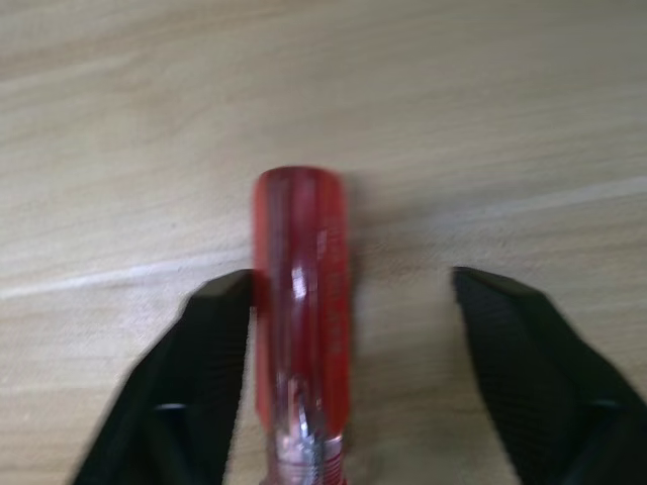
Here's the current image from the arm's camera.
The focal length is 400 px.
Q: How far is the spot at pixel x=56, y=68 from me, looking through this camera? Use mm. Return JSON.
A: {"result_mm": 134}
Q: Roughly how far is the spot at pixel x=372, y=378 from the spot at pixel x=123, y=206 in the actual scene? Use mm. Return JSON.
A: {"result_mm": 95}
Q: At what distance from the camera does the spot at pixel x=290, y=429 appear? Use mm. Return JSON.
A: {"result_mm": 94}
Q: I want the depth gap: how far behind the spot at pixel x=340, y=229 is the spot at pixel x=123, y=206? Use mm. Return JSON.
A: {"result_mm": 27}
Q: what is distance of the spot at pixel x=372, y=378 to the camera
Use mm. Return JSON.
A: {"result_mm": 114}
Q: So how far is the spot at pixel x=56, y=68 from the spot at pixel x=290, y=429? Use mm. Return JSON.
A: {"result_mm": 140}
